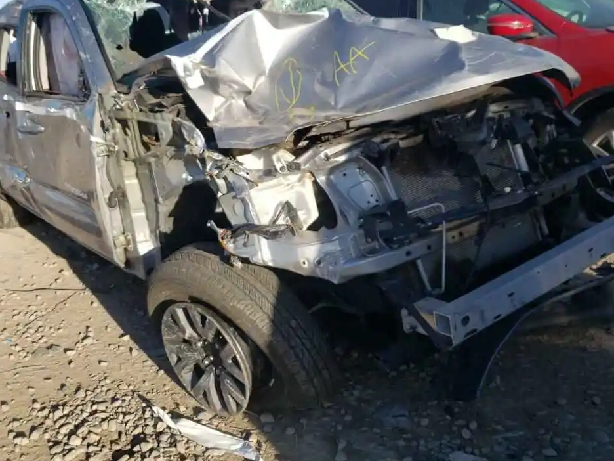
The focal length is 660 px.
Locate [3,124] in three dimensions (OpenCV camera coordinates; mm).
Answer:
(-2169, -757, 4576)

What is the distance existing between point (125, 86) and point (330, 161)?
4.21 ft

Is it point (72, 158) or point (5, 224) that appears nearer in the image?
point (72, 158)

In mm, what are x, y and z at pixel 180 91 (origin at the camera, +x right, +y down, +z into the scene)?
(-631, -694, 3249)

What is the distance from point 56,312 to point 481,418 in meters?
2.78

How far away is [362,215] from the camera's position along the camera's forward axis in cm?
264

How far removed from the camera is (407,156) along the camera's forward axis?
3.00 m

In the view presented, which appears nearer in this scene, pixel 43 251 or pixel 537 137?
pixel 537 137

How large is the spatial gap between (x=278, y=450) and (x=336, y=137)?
54.2 inches

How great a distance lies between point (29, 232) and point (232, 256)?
368 centimetres

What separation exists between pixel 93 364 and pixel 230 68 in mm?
1855

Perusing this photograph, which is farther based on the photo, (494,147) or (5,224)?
(5,224)

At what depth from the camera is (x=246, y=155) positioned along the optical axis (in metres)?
2.83

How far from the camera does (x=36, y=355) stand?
380cm

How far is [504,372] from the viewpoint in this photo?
327 centimetres

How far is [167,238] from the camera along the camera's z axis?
3416 mm

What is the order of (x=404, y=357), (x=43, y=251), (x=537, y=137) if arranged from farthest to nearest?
(x=43, y=251) > (x=537, y=137) > (x=404, y=357)

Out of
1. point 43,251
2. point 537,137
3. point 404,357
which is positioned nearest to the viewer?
point 404,357

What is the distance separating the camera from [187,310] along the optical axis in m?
3.10

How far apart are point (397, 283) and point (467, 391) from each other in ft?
1.62

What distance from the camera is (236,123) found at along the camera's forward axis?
2830mm

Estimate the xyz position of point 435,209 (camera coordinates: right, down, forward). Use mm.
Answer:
(562, -92, 2949)

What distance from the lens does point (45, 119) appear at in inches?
152
